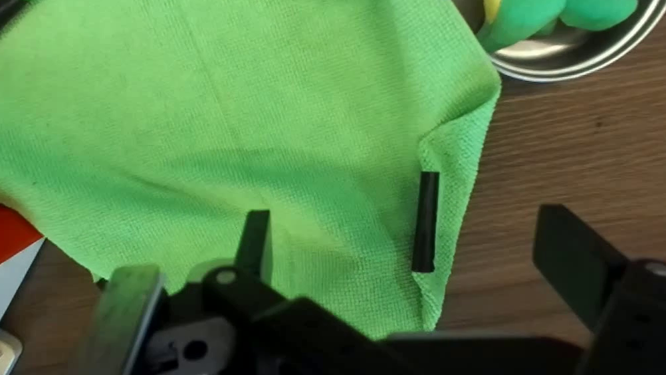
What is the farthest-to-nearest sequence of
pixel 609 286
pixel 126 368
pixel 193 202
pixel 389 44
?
pixel 193 202 > pixel 389 44 > pixel 609 286 > pixel 126 368

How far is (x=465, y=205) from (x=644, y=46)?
0.12 meters

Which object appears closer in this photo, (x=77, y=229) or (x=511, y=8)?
(x=511, y=8)

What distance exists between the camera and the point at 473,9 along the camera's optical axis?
24.4 cm

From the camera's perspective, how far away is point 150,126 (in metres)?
0.27

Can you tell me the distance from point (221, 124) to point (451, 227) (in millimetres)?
136

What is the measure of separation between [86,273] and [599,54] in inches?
12.25

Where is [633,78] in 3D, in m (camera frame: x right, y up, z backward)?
(0.155, 0.056, -0.254)

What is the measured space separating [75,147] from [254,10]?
0.413 feet

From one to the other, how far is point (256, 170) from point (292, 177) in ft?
0.07

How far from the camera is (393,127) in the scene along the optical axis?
0.863 feet

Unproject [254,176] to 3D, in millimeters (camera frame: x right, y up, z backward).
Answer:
(-43, 6, -267)

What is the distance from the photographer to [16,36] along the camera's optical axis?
0.26 metres

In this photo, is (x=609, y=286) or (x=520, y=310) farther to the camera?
(x=520, y=310)

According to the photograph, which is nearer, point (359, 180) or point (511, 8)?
point (511, 8)

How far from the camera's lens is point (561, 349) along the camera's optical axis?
94mm

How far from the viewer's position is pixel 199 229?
0.27 m

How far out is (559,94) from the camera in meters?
0.26

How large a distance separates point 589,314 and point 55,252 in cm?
29.2

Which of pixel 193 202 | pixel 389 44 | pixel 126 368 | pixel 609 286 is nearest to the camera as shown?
pixel 126 368

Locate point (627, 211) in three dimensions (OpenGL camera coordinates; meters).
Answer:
(0.163, -0.013, -0.275)

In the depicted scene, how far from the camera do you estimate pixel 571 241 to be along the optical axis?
0.14m

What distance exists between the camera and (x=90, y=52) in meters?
0.26
